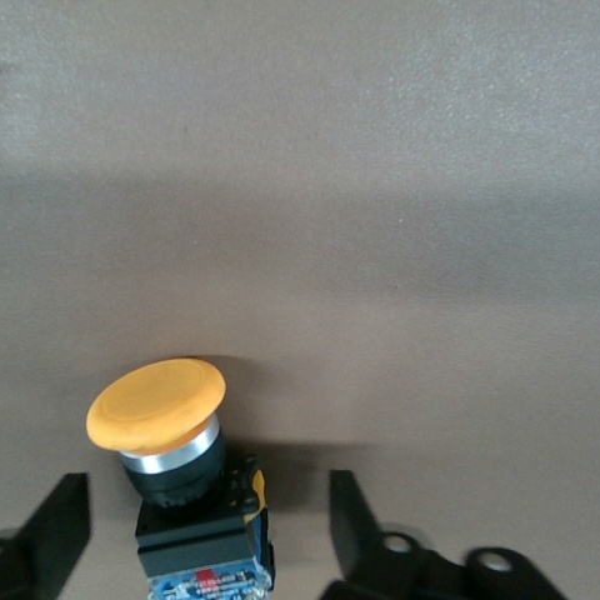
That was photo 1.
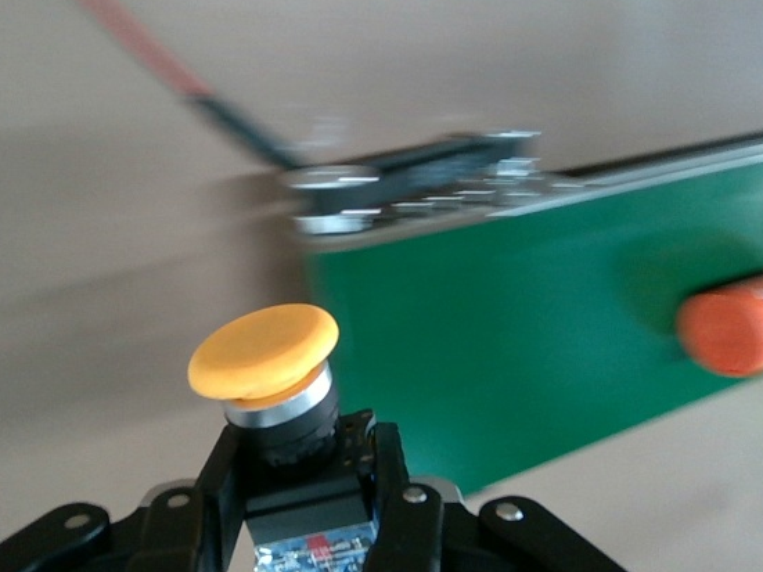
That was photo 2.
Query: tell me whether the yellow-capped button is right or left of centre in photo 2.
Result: Left.
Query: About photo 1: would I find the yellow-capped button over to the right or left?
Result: Left.
